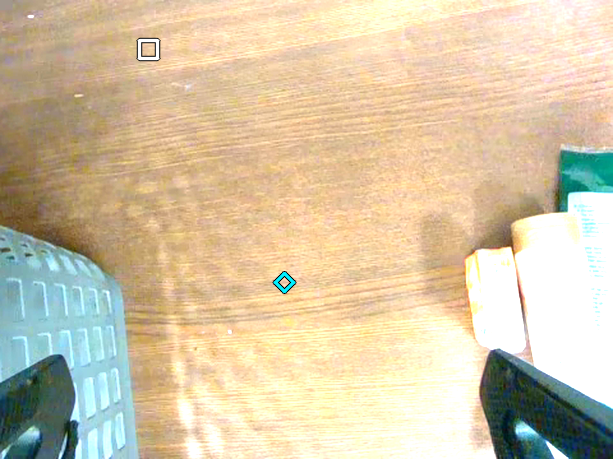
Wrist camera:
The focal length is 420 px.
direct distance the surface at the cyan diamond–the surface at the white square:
297 millimeters
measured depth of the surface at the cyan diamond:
387 millimeters
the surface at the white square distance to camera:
444 millimeters
